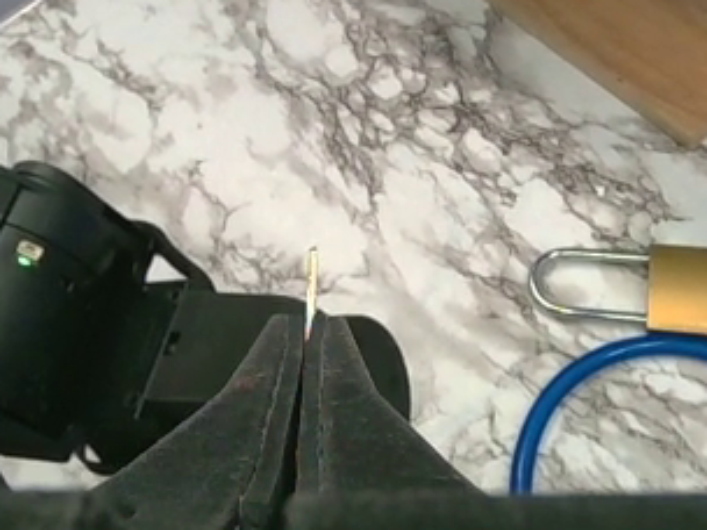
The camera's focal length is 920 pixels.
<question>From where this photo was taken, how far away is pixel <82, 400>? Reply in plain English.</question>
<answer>Along the camera's viewing axis, pixel <82, 400> is 286mm out.</answer>
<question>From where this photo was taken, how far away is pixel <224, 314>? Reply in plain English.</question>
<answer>Along the camera's viewing axis, pixel <224, 314> is 282mm out.</answer>
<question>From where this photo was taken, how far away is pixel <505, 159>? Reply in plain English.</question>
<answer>Along the camera's viewing axis, pixel <505, 159> is 612mm out.</answer>
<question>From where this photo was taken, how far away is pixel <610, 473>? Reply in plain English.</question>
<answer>Along the camera's viewing axis, pixel <610, 473> is 501mm out.</answer>
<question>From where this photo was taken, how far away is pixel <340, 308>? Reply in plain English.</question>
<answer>Along the camera's viewing axis, pixel <340, 308> is 577mm out.</answer>
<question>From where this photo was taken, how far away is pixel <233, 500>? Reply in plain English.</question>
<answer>Along the camera's viewing axis, pixel <233, 500> is 77mm out.</answer>
